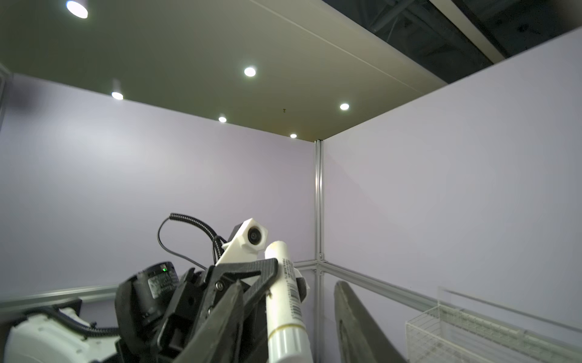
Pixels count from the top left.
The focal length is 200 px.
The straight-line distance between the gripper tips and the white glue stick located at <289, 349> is 3.6 cm.
